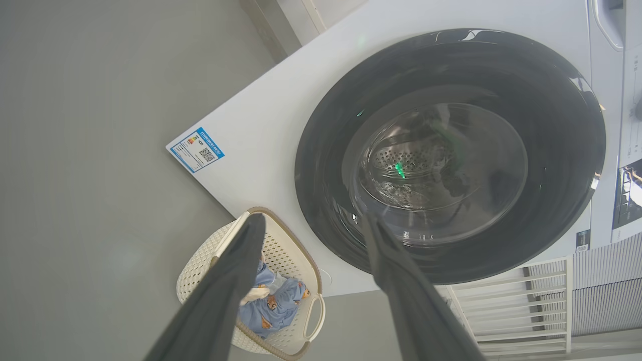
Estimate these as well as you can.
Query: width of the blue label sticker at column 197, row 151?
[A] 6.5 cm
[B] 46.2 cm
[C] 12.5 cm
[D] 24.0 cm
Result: A
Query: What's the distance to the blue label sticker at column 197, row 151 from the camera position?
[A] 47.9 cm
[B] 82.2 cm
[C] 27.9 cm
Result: A
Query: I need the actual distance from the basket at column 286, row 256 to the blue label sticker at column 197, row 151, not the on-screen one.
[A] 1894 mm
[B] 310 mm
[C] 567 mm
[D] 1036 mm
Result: B
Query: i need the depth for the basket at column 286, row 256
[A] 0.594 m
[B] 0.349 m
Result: A
